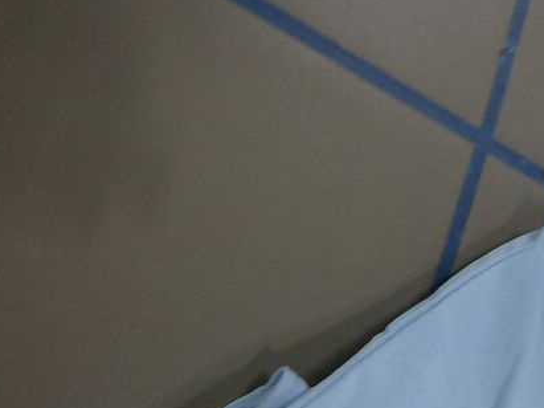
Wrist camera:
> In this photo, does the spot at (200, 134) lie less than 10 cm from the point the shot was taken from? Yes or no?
no
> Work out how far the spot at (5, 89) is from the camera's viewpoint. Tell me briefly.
Close to 22.9 cm.
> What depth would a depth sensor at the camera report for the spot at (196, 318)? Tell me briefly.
The spot at (196, 318) sits about 25.8 cm away.
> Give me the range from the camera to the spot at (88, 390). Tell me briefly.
About 24.4 cm.
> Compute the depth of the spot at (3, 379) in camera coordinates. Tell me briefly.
Roughly 23.5 cm from the viewpoint.
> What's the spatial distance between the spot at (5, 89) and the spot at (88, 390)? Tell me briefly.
Just about 11.6 cm.
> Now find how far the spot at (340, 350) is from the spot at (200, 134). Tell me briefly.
11.6 cm
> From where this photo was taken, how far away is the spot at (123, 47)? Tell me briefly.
Roughly 24.2 cm from the viewpoint.
